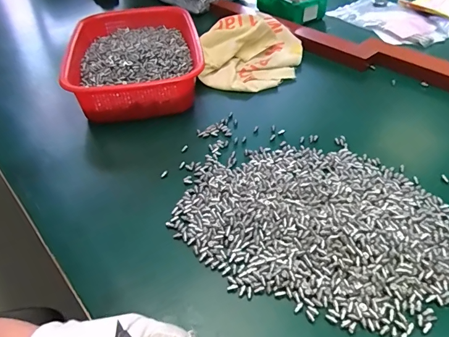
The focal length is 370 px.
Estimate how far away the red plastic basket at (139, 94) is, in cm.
61.6
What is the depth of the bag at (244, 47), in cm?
65.2
